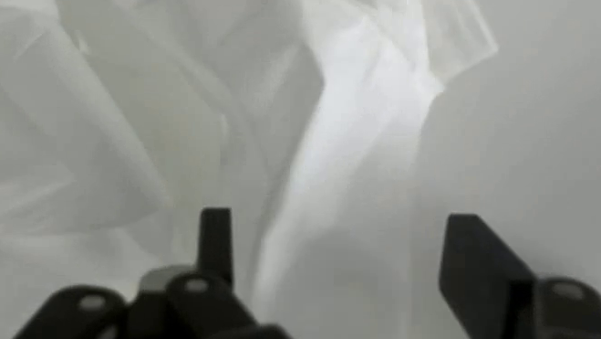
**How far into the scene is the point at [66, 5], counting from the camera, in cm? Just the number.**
22.0

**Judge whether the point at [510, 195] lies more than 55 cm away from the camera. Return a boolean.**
False

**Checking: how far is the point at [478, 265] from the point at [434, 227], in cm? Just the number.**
12.6

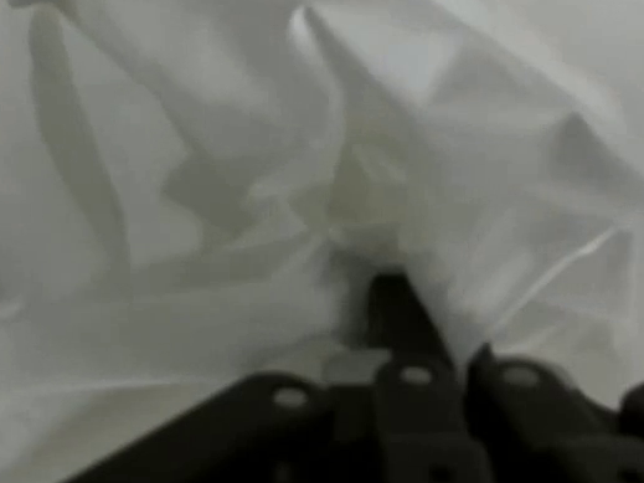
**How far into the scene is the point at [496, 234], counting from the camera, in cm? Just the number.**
15.7

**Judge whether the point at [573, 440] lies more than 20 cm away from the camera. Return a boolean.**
False

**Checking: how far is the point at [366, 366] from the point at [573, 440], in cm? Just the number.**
4.4

